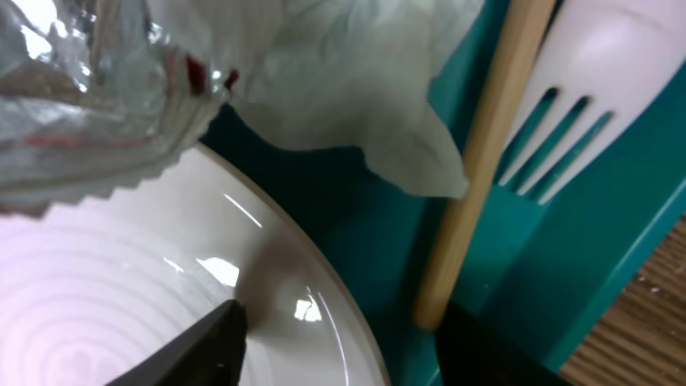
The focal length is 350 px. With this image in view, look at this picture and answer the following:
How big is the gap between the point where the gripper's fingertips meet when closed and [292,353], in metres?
0.018

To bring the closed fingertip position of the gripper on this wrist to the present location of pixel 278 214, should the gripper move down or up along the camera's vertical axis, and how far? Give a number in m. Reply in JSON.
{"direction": "up", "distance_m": 0.029}

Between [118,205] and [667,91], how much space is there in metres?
0.132

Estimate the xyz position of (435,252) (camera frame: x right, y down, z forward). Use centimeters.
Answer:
(2.4, 1.5, 8.5)

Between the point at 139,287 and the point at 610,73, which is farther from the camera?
the point at 139,287

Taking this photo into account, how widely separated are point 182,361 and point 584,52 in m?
0.096

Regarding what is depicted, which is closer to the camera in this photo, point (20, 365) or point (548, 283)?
point (548, 283)

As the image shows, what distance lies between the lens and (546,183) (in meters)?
0.085

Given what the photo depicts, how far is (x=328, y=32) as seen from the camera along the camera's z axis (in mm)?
68

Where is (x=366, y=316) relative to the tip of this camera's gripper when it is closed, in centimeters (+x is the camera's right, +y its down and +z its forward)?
(0.8, 0.1, 0.5)

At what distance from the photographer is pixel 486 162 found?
0.251ft

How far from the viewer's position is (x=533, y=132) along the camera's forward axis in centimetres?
7.9

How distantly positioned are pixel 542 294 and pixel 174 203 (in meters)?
0.096

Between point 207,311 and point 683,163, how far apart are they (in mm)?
119

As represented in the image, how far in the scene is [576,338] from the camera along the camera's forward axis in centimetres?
8.0

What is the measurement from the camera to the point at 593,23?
0.220 feet

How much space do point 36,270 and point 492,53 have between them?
0.137 meters

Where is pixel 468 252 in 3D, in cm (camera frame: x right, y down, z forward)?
(3.4, 1.6, 9.2)

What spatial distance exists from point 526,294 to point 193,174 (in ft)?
0.293

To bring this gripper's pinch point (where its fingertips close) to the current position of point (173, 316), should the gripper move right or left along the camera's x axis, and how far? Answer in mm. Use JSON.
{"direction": "left", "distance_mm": 49}

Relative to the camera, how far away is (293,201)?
0.092 metres

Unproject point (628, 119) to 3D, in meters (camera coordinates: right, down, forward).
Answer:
(0.062, -0.015, 0.074)

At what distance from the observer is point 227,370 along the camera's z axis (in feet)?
0.268

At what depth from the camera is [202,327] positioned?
0.243 feet

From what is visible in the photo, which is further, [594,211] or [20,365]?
[20,365]
